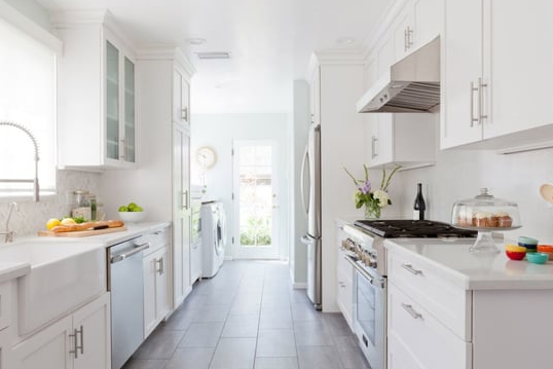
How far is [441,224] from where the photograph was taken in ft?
8.18

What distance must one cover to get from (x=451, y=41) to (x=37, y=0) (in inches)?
106

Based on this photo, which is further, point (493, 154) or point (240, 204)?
point (240, 204)

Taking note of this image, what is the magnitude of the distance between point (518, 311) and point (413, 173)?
211 cm

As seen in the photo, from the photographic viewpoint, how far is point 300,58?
12.5ft

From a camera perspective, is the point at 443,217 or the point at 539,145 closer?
the point at 539,145

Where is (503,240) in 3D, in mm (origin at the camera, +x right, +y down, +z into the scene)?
(1132, 277, 1897)

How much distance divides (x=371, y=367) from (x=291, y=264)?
2633 mm

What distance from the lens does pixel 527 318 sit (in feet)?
3.89

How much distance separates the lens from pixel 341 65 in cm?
365

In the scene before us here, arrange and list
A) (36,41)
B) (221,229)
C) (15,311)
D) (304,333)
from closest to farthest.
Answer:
(15,311) < (36,41) < (304,333) < (221,229)

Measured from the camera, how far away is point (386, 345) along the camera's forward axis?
2056mm

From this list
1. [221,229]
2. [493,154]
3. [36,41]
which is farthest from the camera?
[221,229]

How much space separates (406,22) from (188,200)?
8.67ft

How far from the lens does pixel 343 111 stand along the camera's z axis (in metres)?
3.64

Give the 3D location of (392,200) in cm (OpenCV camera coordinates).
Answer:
(109, 15, 357)

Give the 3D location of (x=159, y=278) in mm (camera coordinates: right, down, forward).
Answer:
(-974, 780, 3174)

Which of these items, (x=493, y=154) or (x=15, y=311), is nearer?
(x=15, y=311)

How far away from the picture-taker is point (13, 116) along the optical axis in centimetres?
240

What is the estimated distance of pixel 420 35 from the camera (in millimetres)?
2309

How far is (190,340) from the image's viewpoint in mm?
2993

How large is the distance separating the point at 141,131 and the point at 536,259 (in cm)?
314

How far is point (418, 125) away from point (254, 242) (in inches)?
164
